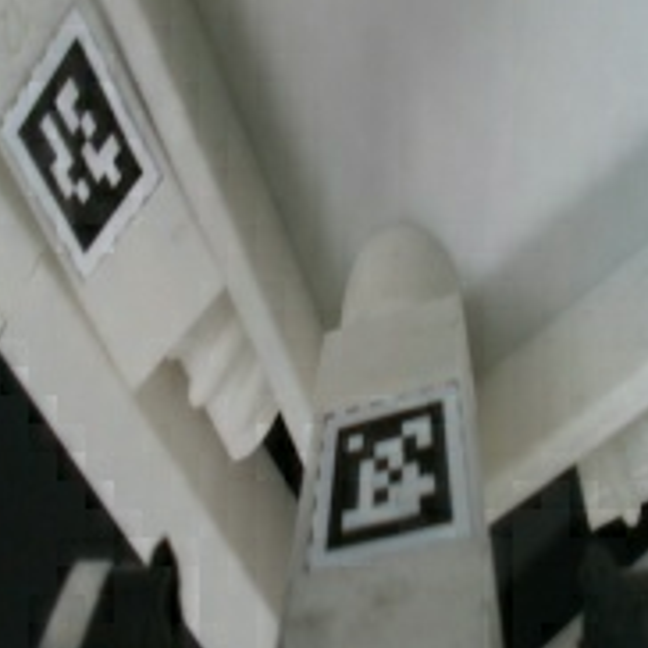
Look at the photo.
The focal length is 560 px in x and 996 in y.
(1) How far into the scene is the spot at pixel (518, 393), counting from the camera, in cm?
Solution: 14.2 cm
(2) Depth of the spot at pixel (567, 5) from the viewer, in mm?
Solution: 127 mm
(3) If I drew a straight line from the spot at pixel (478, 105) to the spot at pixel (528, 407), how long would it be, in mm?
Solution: 44 mm
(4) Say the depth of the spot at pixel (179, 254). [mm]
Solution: 126 mm
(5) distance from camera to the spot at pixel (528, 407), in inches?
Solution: 5.4 in
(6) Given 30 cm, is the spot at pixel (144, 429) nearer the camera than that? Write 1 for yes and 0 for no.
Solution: 1
